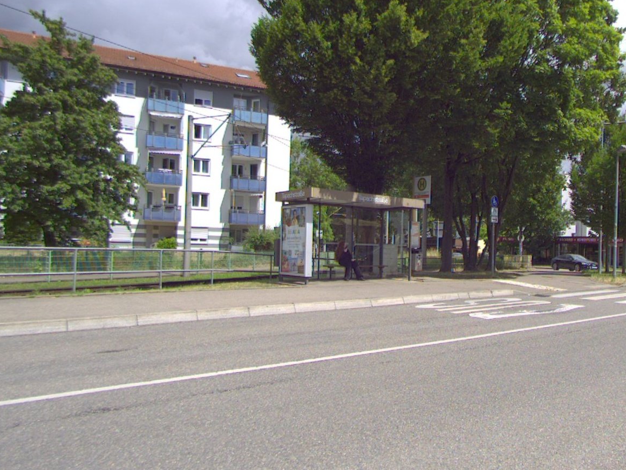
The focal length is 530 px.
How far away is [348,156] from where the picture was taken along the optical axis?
17.5m

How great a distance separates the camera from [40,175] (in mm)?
25525

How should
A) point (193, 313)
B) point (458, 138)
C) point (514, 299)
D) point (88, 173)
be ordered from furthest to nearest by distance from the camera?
point (88, 173), point (458, 138), point (514, 299), point (193, 313)

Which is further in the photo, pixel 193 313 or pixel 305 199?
pixel 305 199

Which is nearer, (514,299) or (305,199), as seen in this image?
(514,299)

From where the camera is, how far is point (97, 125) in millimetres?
22714

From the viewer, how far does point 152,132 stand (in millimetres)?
42162

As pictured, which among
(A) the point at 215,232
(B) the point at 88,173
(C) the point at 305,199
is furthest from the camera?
(A) the point at 215,232

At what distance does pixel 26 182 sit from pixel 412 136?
16.0m

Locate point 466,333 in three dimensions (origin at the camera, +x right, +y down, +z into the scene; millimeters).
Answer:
(2402, 1474, 8110)

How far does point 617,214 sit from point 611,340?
63.8 ft

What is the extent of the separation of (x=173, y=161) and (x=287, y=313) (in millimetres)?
37444

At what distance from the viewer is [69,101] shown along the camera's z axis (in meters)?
22.1

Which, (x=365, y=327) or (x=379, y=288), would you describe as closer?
(x=365, y=327)

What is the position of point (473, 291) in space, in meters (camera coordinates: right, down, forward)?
(4.26, 1.45, 13.80)

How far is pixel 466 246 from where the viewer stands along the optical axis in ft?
92.9

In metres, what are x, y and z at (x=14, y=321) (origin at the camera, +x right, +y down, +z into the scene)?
(-4.15, 1.16, 7.89)

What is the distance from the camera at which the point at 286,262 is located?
1497cm

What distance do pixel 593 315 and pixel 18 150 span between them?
21.1 m

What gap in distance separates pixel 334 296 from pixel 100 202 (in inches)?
617

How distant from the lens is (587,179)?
24.9m

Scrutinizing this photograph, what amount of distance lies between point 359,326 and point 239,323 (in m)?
1.92

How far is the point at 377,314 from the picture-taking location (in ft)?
32.5
